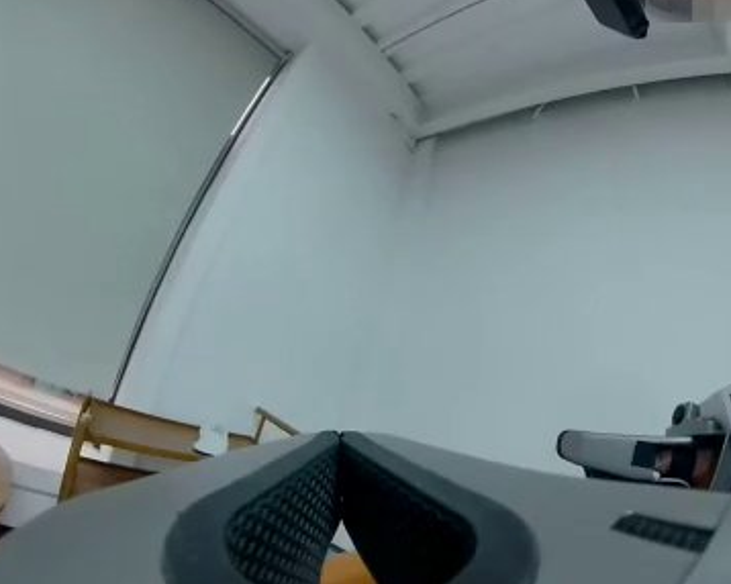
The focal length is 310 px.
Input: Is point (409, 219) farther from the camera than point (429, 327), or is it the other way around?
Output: Point (409, 219)
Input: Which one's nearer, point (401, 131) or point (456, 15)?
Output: Point (456, 15)
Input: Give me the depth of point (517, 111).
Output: 162 centimetres
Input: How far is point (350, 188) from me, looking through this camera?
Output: 155 centimetres
